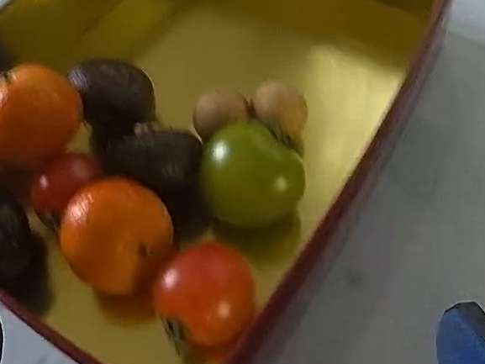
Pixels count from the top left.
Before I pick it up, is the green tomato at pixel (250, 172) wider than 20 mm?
Yes
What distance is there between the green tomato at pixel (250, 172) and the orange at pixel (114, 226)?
Roughly 0.050 m.
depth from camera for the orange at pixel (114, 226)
Somewhere near 0.163 m.
